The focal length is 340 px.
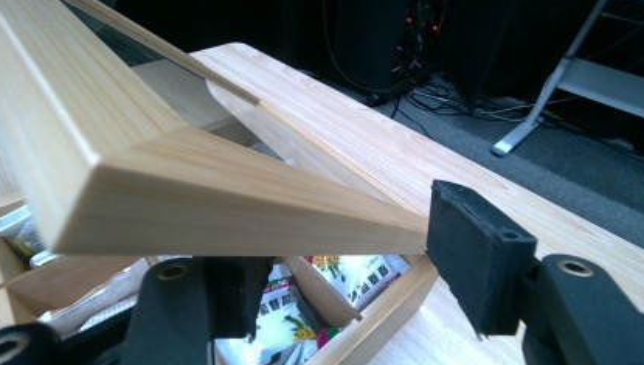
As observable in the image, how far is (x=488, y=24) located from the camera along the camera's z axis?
4.877 ft

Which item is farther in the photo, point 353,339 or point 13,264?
point 13,264

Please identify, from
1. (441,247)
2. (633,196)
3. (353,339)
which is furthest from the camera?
(633,196)

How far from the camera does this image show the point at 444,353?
9.90 inches

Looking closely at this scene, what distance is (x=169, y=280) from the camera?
6.4 cm

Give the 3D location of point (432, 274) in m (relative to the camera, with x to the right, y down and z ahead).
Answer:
(0.071, 0.059, 0.219)

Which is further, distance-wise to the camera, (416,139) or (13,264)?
(416,139)

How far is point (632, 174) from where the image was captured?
1.572 m

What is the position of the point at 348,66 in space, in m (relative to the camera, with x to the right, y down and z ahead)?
(0.129, -0.570, 1.650)

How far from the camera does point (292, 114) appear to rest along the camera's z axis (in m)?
0.480

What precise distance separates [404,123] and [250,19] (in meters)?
0.889

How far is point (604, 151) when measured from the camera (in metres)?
1.702

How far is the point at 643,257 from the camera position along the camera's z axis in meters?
0.338

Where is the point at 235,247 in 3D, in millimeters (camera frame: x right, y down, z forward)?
(-16, 12, 62)

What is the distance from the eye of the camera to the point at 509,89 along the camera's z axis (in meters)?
1.964

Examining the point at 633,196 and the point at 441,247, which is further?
the point at 633,196

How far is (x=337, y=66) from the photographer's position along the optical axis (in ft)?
5.406

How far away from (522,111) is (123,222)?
86.79 inches

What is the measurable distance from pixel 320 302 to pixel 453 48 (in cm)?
193.0

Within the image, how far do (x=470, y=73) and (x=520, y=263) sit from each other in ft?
5.932

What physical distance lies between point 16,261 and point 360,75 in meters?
1.613

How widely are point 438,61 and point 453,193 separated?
2.154m

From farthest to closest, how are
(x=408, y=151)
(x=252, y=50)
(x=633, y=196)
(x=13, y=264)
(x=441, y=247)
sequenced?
(x=633, y=196) → (x=252, y=50) → (x=408, y=151) → (x=13, y=264) → (x=441, y=247)
